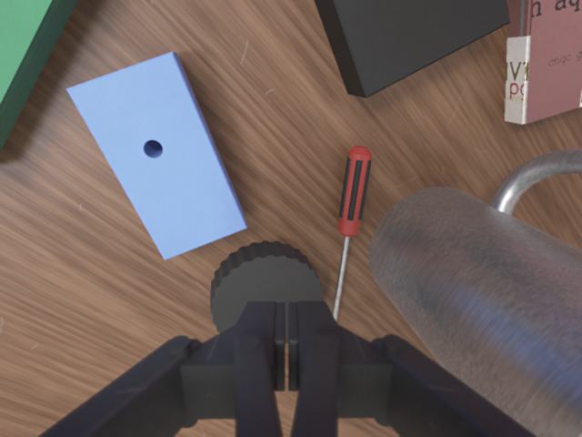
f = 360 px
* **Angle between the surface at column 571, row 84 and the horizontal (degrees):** 0
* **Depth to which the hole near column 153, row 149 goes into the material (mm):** 13
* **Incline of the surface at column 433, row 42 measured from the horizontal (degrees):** 0
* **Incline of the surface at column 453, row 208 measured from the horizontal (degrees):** 90
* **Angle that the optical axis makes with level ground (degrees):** 63
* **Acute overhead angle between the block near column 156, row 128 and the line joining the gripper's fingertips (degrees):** 72
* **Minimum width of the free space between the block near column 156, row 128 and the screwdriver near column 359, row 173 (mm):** 45
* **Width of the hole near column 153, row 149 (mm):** 7
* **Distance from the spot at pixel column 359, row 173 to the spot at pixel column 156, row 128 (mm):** 85
